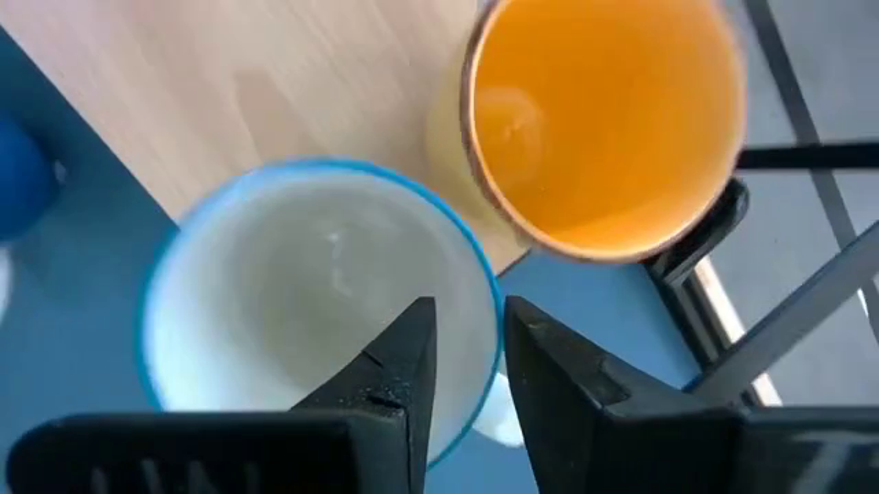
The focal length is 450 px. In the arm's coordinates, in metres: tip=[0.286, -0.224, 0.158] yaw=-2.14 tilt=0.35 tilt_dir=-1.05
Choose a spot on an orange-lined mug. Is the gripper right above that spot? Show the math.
Orange-lined mug: pixel (554, 118)
Where the gripper would land: (479, 320)
Error right in the image ≈ 0.062 m
Error up in the image ≈ 0.076 m
Image right, in the arm's axes = (cos(yaw), sin(yaw)) = (cos(-2.14), sin(-2.14)) = (-0.539, -0.842)
Image up, in the arm's axes = (-sin(yaw), cos(yaw)) = (0.842, -0.539)
Move = error right · image right + error up · image up = 0.062 · (-0.539, -0.842) + 0.076 · (0.842, -0.539) = (0.031, -0.093) m
New position = tip + move = (0.286, -0.224) + (0.031, -0.093) = (0.317, -0.317) m
Distance to move = √(0.031² + (-0.093)²) = 0.098 m
Lined up (within 0.02 m)? 0.098 ≥ 0.02, so no
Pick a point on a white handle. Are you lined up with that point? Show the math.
White handle: pixel (496, 424)
Where the gripper would land: (479, 320)
Error right in the image ≈ 0.061 m
Error up in the image ≈ -0.113 m
Image right, in the arm's axes = (cos(yaw), sin(yaw)) = (cos(-2.14), sin(-2.14)) = (-0.539, -0.842)
Image up, in the arm's axes = (-sin(yaw), cos(yaw)) = (0.842, -0.539)
Move = error right · image right + error up · image up = 0.061 · (-0.539, -0.842) + (-0.113) · (0.842, -0.539) = (-0.128, 0.010) m
New position = tip + move = (0.286, -0.224) + (-0.128, 0.010) = (0.158, -0.214) m
Distance to move = √((-0.128)² + 0.010²) = 0.128 m
Lined up (within 0.02 m)? 0.128 ≥ 0.02, so no
